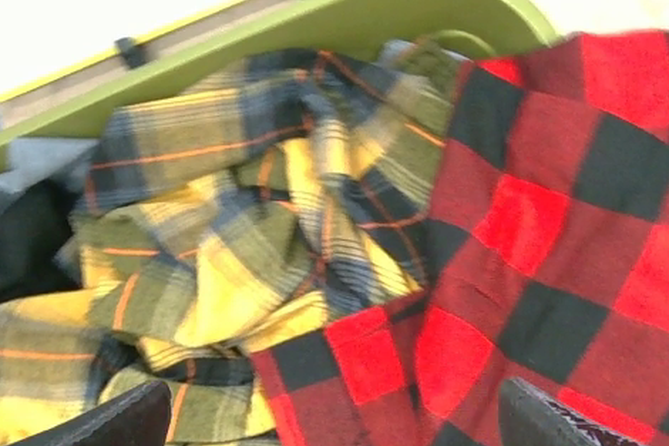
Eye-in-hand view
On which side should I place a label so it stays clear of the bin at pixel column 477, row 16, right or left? left
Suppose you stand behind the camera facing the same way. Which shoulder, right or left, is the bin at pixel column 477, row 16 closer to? right
